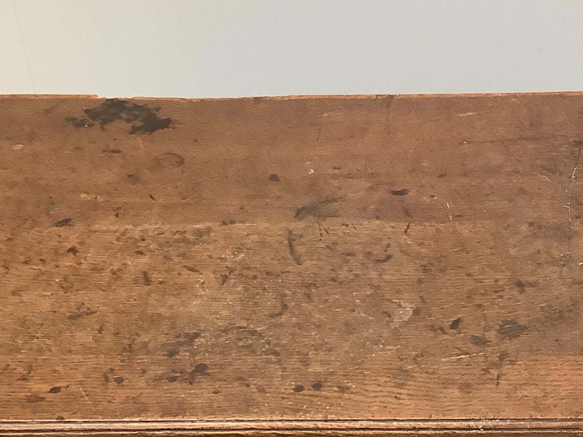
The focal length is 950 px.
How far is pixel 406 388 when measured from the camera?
0.93 meters

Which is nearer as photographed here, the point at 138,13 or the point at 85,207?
the point at 85,207

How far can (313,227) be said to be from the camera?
1144mm

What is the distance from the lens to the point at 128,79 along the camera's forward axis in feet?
5.23

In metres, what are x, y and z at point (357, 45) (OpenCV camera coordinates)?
(0.11, -0.27, 1.51)

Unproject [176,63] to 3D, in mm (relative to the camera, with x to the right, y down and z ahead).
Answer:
(-182, -246, 1563)

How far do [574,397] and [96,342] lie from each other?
0.50 meters

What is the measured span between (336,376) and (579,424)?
0.24 metres

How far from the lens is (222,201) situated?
119cm

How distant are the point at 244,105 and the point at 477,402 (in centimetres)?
61

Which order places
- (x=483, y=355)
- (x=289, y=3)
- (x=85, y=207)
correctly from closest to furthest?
(x=483, y=355), (x=85, y=207), (x=289, y=3)

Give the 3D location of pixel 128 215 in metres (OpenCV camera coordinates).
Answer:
(-0.20, 0.00, 1.18)

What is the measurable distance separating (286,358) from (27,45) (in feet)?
2.78

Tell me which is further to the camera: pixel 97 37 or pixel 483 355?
pixel 97 37

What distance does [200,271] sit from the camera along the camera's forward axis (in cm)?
109

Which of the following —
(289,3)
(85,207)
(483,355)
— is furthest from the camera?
(289,3)

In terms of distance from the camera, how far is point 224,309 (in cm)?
104

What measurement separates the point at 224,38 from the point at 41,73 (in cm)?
32

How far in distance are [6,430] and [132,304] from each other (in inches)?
7.6

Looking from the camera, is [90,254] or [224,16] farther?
[224,16]

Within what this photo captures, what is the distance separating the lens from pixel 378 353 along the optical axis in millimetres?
971

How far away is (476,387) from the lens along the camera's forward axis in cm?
92

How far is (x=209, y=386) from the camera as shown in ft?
3.13
